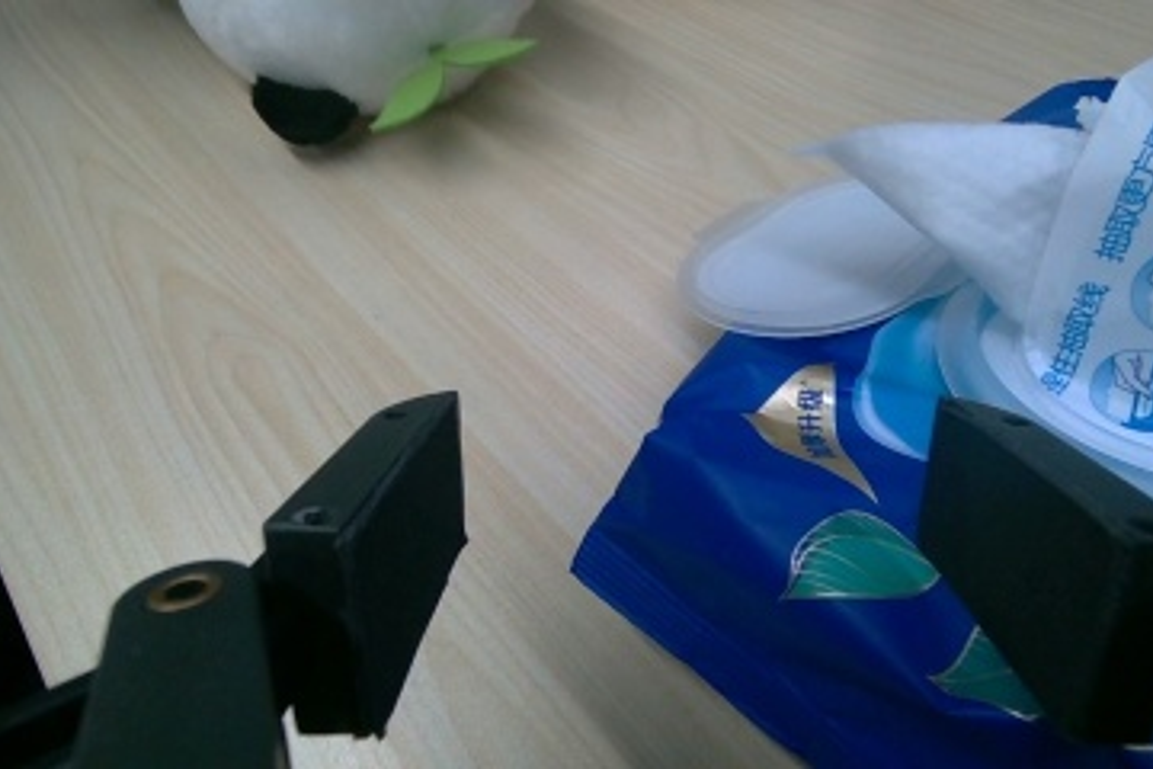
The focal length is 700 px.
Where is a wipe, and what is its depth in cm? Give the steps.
Location: (975, 177)
Endpoints: (818, 146), (1048, 226)
Size in the image = √((1048 - 818)² + (226 - 146)²) = 244 px
True size ≈ 4.5 cm
Distance from the camera = focal length · true size / size in the image = 700 · 4.5 / 244 = 12.9 cm
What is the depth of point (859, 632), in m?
0.106
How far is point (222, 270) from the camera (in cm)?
22.6
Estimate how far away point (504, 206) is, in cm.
24.3
